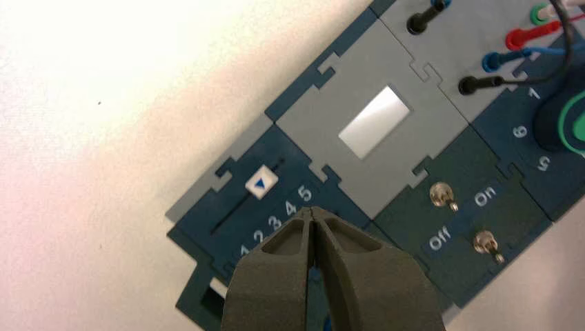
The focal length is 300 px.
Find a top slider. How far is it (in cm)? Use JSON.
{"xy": [261, 183], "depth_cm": 20.4}
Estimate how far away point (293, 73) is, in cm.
28.4
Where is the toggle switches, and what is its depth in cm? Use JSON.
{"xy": [441, 197], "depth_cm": 21.9}
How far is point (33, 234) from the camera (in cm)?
28.6
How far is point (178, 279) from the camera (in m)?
0.303
